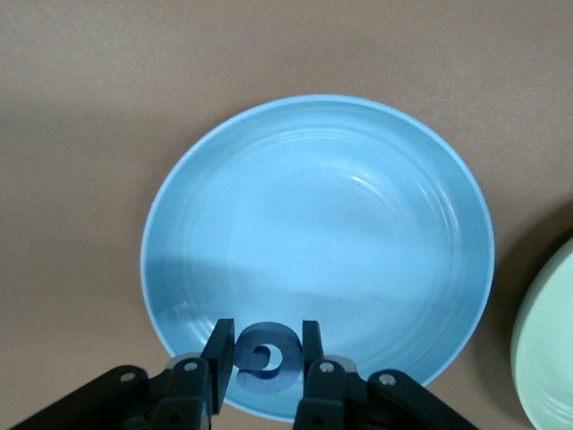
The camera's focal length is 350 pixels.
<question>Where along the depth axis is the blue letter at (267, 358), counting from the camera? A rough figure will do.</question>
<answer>15cm</answer>
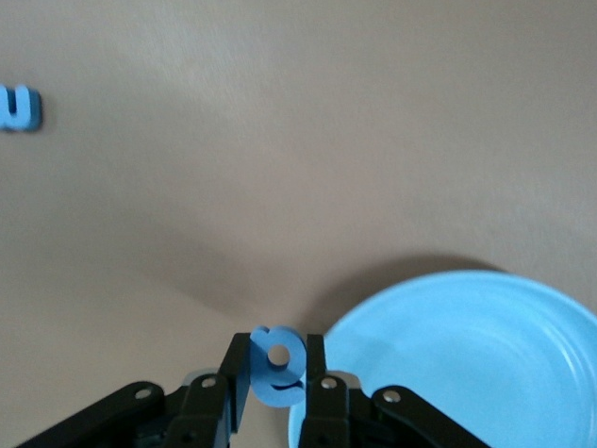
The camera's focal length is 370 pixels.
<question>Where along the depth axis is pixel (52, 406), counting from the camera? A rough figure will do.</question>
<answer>25cm</answer>
